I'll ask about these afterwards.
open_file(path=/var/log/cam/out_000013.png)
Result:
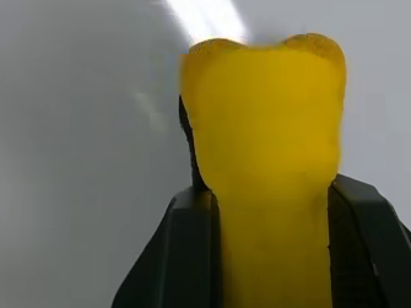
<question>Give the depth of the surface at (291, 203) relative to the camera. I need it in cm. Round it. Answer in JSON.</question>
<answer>{"estimate_cm": 9}</answer>
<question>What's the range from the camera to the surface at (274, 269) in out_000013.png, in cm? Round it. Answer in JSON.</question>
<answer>{"estimate_cm": 9}</answer>
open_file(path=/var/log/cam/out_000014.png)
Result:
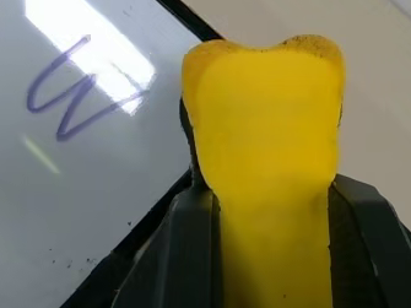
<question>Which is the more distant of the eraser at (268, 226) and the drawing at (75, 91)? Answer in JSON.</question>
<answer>{"estimate": "drawing"}</answer>
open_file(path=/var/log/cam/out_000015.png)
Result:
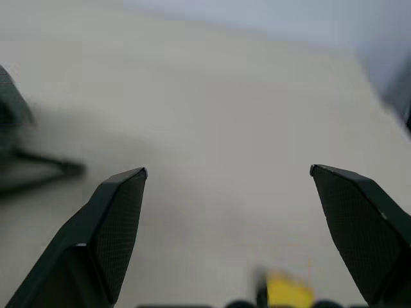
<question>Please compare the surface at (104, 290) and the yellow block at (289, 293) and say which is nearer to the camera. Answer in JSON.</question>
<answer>{"estimate": "surface at (104, 290)"}</answer>
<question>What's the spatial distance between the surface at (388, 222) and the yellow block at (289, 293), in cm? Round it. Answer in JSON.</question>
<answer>{"estimate_cm": 13}</answer>
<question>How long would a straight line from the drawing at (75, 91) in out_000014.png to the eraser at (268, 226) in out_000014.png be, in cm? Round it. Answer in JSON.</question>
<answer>{"estimate_cm": 7}</answer>
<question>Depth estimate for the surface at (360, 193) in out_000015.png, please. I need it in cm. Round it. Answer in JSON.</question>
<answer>{"estimate_cm": 7}</answer>
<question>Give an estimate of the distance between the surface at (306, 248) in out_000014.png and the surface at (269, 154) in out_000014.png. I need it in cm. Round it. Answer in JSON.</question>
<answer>{"estimate_cm": 2}</answer>
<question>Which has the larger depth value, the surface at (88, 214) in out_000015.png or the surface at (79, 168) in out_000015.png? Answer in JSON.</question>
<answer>{"estimate": "surface at (79, 168) in out_000015.png"}</answer>
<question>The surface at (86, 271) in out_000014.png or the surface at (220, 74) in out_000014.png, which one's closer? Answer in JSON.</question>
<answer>{"estimate": "surface at (220, 74) in out_000014.png"}</answer>
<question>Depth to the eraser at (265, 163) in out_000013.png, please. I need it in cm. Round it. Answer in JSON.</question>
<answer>{"estimate_cm": 9}</answer>
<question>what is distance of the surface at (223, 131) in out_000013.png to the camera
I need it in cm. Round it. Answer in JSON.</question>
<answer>{"estimate_cm": 9}</answer>
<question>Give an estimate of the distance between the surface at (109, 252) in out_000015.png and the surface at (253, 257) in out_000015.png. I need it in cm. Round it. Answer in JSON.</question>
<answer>{"estimate_cm": 15}</answer>
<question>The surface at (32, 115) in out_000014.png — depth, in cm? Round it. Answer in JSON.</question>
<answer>{"estimate_cm": 13}</answer>
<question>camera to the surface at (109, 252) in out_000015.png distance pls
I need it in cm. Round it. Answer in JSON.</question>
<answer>{"estimate_cm": 7}</answer>
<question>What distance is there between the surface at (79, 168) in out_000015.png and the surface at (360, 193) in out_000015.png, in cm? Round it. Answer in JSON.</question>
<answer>{"estimate_cm": 22}</answer>
